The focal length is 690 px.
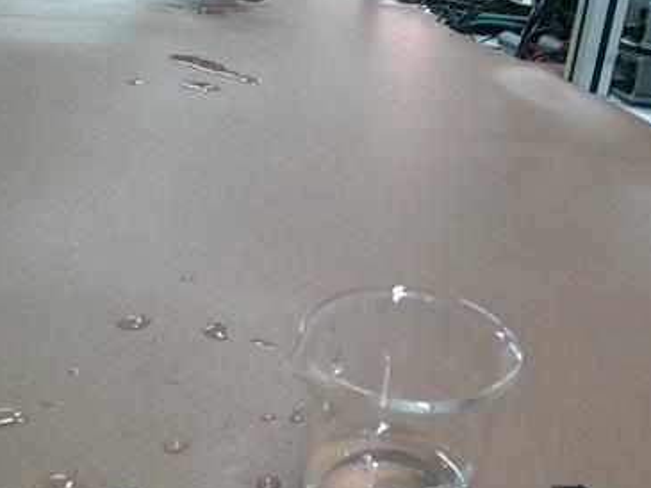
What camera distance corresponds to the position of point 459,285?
0.312 metres

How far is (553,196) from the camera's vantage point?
0.434 metres

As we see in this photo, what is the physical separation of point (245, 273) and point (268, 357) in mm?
66

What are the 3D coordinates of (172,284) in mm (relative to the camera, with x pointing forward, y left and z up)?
(296, 63, -17)

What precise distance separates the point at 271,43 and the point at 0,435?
0.749 meters

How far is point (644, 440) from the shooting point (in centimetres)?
21.9

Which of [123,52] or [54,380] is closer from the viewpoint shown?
[54,380]

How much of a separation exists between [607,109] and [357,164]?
348 mm

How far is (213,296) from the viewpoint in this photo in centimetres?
28.9

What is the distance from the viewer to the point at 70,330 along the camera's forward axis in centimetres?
25.9

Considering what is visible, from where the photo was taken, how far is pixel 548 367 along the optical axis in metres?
0.255

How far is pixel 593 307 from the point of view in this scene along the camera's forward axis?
30.0 centimetres

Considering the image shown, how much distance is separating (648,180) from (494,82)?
333mm

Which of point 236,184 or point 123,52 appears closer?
point 236,184

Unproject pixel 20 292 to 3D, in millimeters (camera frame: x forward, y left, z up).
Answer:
(280, 118, -19)

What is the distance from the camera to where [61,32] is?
32.36 inches

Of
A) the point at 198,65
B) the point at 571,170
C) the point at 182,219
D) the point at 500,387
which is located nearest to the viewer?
the point at 500,387
